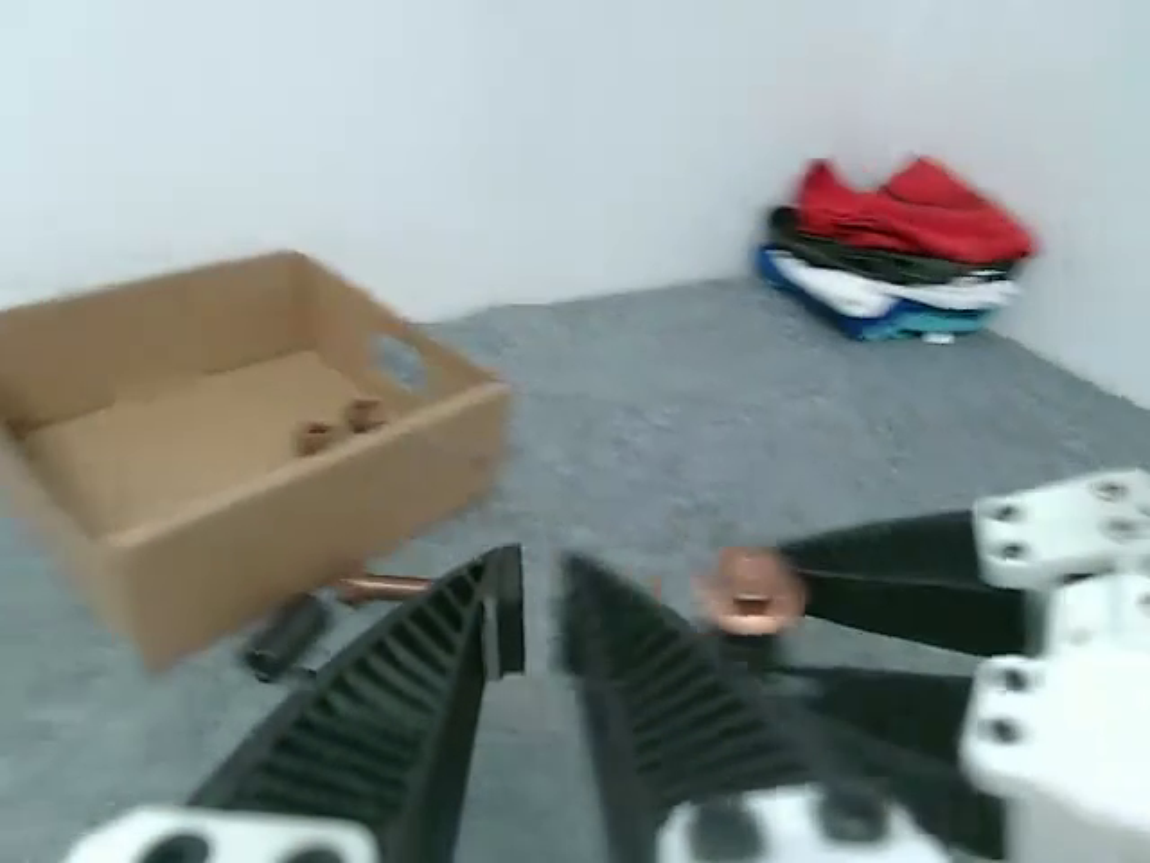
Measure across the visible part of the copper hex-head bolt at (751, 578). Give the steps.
Real span ≈ 1.8 cm
Endpoints: (751, 549), (751, 633)
Span in pixels = 633 − 549 = 84 px
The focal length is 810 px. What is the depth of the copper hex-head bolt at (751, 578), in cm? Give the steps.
Depth = focal length × real span / span in pixels = 810 × 1.8 / 84 = 17.4 cm
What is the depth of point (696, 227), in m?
0.682
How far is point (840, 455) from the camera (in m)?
0.510
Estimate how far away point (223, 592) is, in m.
0.319
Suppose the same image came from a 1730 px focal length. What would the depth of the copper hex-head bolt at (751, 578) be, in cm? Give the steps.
Depth = focal length × real span / span in pixels = 1730 × 1.8 / 84 = 37.1 cm
